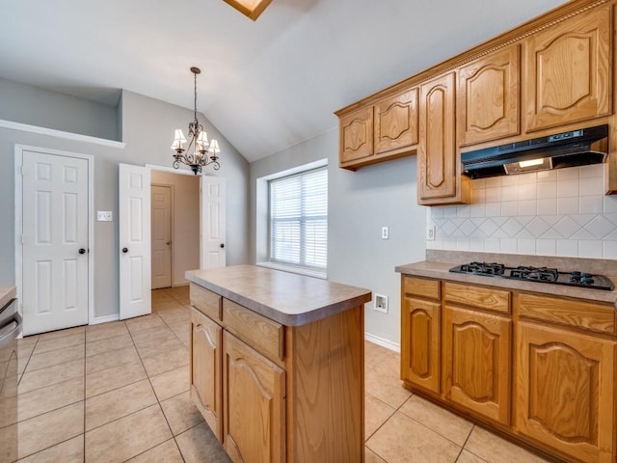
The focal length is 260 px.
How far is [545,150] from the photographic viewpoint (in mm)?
1475

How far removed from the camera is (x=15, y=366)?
1.17m

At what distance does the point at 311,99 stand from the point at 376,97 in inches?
35.1

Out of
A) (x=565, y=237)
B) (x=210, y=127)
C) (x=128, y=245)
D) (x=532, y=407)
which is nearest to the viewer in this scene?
(x=532, y=407)

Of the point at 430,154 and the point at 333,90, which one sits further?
the point at 333,90

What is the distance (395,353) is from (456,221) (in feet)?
4.54

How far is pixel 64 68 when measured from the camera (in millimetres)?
2998

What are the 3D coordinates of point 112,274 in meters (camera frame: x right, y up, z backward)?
(-2.61, -0.57, -3.46)

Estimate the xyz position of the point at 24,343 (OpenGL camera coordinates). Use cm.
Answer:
(-298, -118, -273)

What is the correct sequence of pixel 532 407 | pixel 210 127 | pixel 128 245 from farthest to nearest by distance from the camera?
pixel 210 127, pixel 128 245, pixel 532 407

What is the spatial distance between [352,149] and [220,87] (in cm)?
211

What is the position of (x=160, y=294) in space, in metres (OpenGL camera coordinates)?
(-2.71, -1.16, -4.77)

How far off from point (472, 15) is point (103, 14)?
9.82 ft

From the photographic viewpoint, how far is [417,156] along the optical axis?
2062 millimetres

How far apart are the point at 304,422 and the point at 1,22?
408cm

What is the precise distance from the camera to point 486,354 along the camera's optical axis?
152cm

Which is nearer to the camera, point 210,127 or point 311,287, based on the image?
point 311,287

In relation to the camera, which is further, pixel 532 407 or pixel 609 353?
pixel 532 407

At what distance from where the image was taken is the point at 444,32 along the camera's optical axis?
6.21 ft

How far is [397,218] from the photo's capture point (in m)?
2.54

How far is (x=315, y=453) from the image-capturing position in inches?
40.0

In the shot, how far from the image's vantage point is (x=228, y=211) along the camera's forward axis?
4.56 metres

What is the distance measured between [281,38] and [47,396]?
11.4 ft
